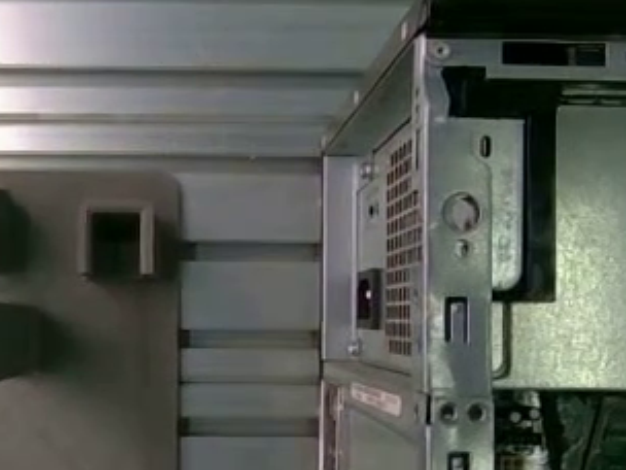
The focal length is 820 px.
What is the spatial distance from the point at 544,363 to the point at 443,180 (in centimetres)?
5.7

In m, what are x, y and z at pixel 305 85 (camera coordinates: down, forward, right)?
(-0.068, 0.385, -0.004)

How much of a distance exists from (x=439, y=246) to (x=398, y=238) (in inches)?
3.50

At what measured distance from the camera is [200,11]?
382 millimetres

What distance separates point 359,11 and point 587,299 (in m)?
0.212

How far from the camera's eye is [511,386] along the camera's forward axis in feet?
0.724

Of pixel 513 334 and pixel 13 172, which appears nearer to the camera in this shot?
pixel 513 334

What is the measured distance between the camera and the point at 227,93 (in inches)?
14.95

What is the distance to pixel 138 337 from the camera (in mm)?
356

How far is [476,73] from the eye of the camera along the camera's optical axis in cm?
21.7

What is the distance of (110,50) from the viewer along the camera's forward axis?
1.228ft

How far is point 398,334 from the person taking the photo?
29.1 cm

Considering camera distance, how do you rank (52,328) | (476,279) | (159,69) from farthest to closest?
(159,69)
(52,328)
(476,279)

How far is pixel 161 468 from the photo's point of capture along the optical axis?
352 mm

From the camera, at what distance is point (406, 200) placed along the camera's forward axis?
0.936ft

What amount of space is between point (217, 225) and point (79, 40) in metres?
0.107

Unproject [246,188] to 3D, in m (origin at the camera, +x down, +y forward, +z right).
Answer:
(-0.021, 0.376, -0.031)

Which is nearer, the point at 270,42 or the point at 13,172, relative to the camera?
the point at 13,172

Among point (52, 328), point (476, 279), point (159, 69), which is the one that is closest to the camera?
point (476, 279)

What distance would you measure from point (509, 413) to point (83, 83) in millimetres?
241

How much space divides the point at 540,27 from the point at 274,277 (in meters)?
0.185

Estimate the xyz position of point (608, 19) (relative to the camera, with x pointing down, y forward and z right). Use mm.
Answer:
(-54, 221, 73)

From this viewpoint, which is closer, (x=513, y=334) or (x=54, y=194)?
(x=513, y=334)
